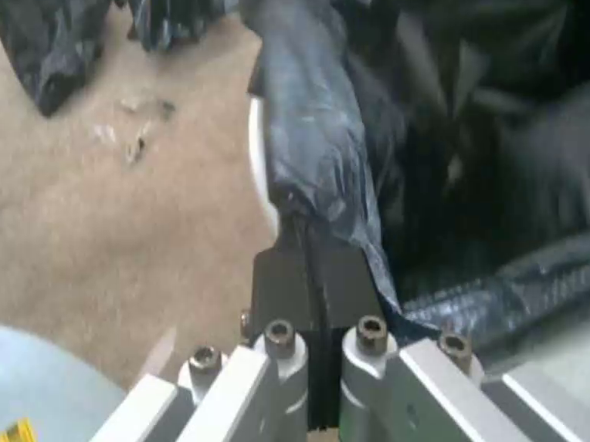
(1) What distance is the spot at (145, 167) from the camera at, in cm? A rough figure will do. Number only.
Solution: 73
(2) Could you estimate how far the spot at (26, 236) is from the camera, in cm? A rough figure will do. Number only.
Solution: 64
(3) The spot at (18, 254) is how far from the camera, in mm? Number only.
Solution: 620
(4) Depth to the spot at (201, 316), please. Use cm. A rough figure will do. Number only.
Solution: 56
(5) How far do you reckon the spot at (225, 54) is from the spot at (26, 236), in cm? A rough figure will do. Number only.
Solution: 53
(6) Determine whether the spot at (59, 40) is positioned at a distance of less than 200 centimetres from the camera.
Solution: Yes
